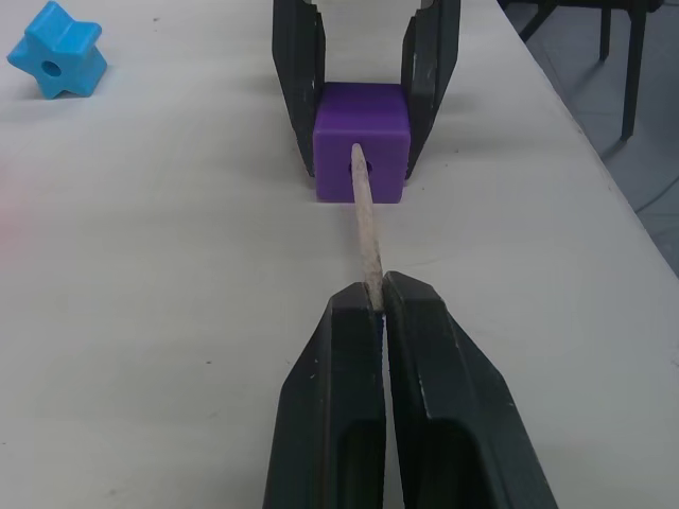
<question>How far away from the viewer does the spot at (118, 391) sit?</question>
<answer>4.2 in</answer>
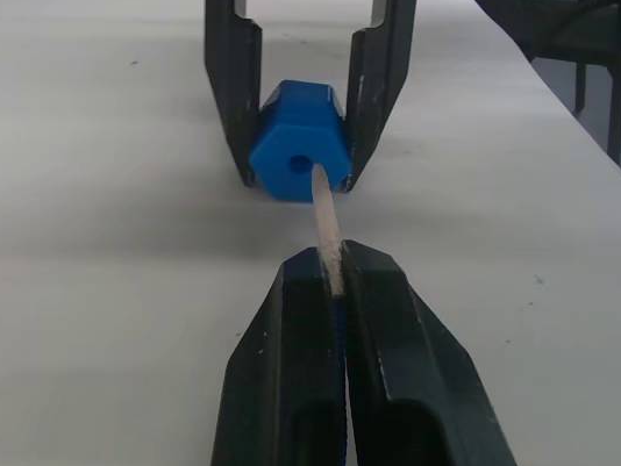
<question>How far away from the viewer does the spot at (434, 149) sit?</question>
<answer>6.7 in</answer>
